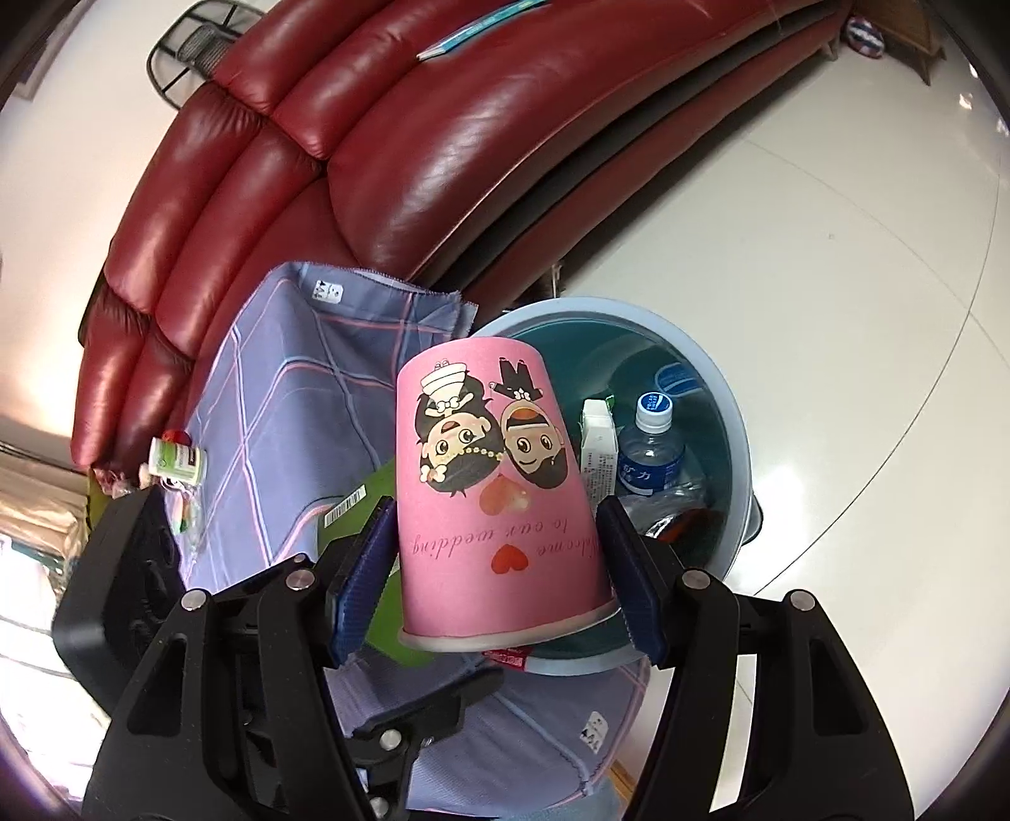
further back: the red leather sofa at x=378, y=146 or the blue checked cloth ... The red leather sofa.
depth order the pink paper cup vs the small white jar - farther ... The small white jar.
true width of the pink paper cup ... 5.2 cm.
